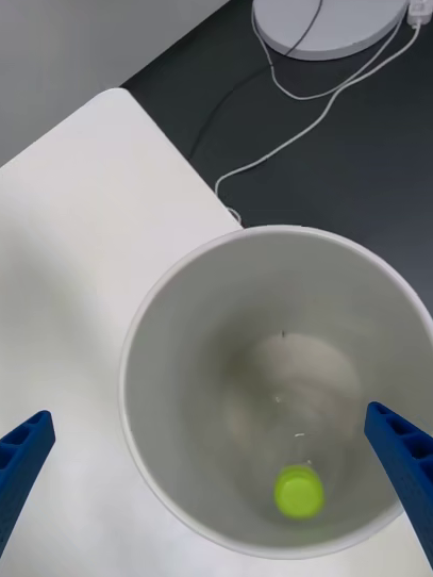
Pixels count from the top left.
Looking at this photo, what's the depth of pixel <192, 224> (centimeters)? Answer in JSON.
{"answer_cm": 57.9}
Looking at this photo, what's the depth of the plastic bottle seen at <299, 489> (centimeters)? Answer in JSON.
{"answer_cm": 27.3}
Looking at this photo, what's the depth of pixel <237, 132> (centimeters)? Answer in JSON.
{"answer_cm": 148.5}
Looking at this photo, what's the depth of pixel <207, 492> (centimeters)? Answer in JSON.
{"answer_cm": 30.6}
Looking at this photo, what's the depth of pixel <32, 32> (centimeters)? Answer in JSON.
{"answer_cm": 132.7}
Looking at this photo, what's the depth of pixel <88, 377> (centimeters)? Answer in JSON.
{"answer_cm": 54.0}
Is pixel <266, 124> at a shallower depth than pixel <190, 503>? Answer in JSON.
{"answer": false}
